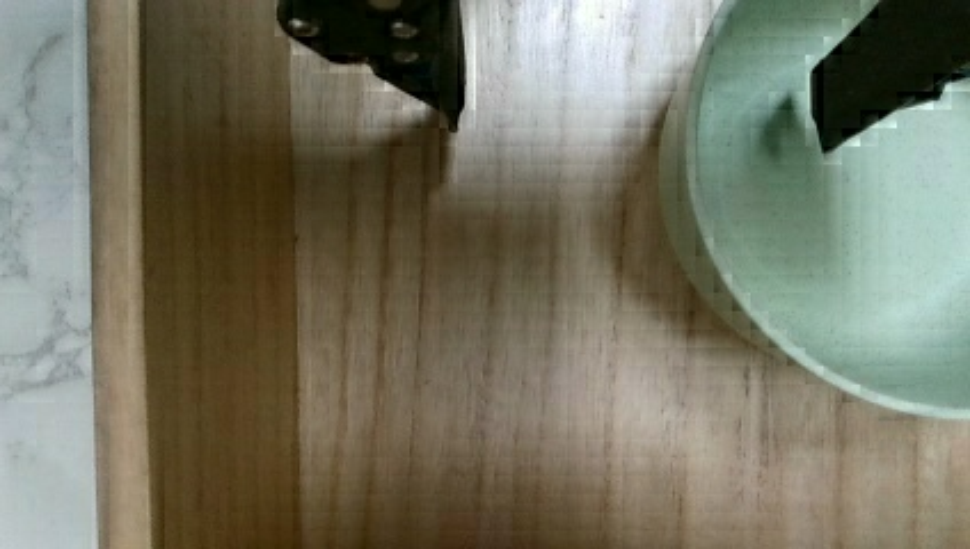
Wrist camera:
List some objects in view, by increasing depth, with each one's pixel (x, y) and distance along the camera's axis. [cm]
light green bowl: [852, 261]; 19.6 cm
wooden tray: [328, 316]; 19.8 cm

